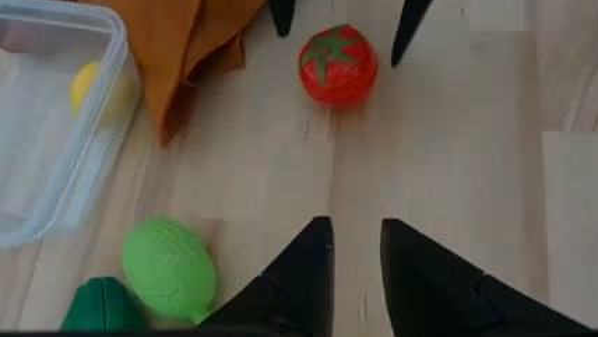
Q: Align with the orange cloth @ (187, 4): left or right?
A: Left.
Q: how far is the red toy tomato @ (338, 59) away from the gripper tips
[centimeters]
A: 20.2 centimeters.
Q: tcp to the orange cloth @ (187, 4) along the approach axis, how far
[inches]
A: 9.9 inches.
